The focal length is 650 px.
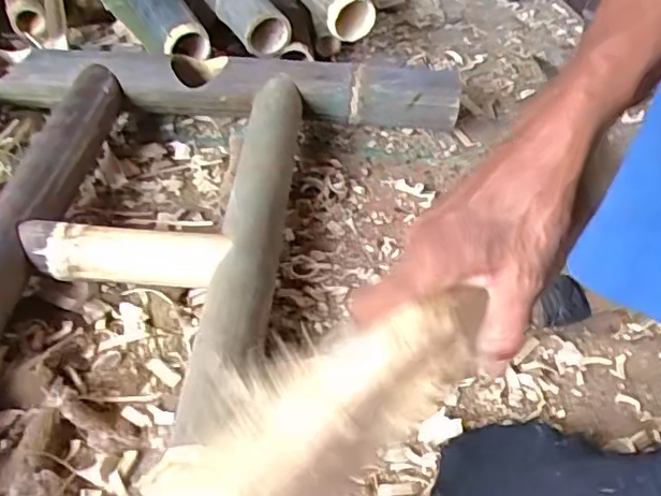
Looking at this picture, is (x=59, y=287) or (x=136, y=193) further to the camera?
(x=136, y=193)

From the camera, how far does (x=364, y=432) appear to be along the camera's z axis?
1.136 ft

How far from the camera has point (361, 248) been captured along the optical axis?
0.685 m

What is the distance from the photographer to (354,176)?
0.764 m

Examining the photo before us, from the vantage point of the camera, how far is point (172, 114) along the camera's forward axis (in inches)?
32.06

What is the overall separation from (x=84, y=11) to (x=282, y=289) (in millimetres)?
622

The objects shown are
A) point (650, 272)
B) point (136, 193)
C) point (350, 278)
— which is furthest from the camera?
point (136, 193)

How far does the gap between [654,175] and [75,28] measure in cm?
93.5

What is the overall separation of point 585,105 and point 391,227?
0.379m

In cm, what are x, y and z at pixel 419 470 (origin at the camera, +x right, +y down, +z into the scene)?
(7.0, 17.5, 50.7)

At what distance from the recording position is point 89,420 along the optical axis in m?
0.515

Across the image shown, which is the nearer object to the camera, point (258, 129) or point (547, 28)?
point (258, 129)

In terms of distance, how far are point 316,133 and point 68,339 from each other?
1.326 ft

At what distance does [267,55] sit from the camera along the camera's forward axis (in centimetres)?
85.8

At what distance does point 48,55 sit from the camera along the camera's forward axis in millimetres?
781

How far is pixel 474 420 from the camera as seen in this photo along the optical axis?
0.543 meters

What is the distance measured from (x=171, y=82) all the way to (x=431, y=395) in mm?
555

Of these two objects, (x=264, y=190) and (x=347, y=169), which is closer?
(x=264, y=190)

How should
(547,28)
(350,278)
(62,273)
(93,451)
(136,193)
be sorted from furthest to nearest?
(547,28)
(136,193)
(350,278)
(62,273)
(93,451)

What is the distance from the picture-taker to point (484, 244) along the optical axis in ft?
1.152

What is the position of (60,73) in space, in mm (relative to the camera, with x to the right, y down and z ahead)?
(-319, -206, 769)

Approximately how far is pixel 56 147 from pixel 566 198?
51.0cm

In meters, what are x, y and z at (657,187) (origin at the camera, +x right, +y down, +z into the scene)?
(0.148, -0.028, 0.292)
